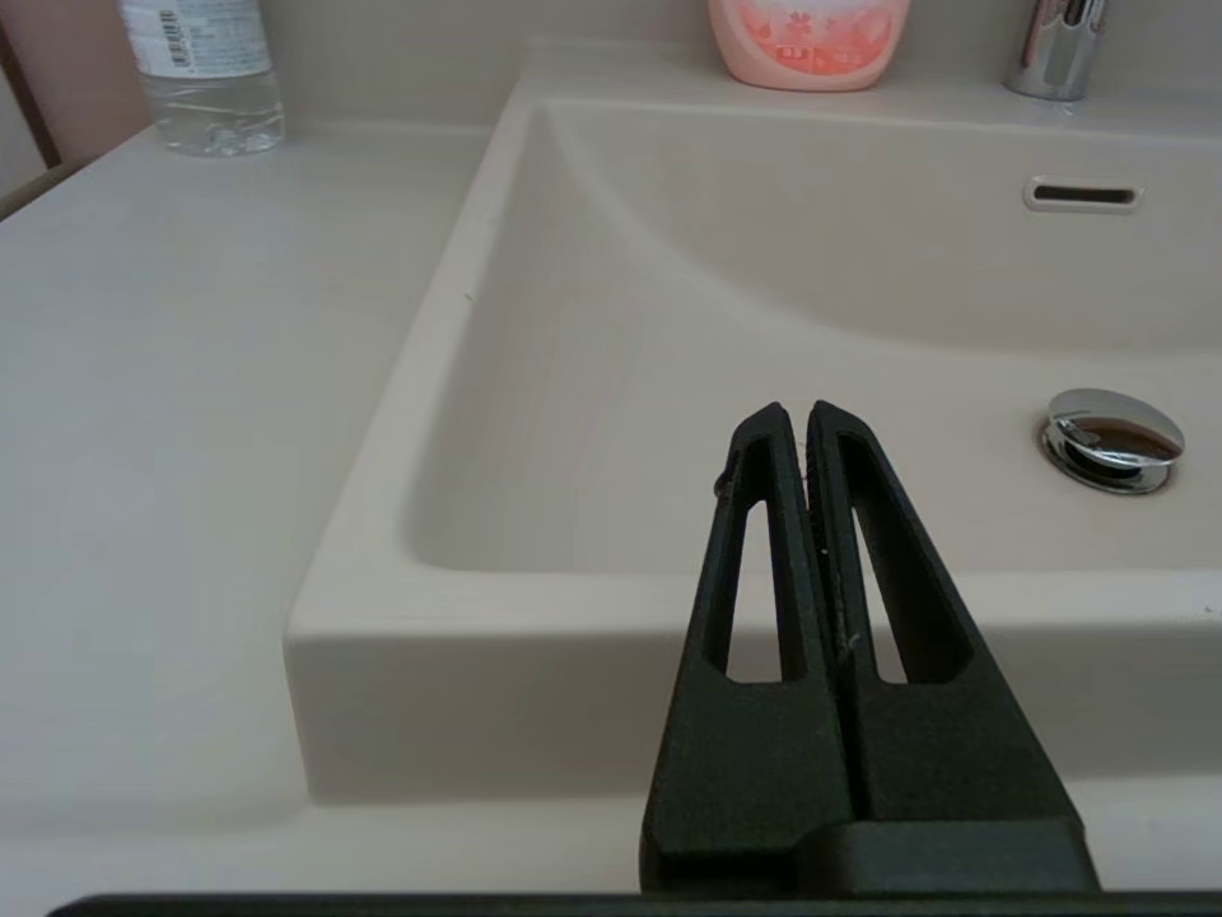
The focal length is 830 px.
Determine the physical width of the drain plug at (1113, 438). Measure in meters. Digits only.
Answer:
0.064
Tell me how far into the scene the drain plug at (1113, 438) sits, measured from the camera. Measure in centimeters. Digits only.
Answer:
39.7
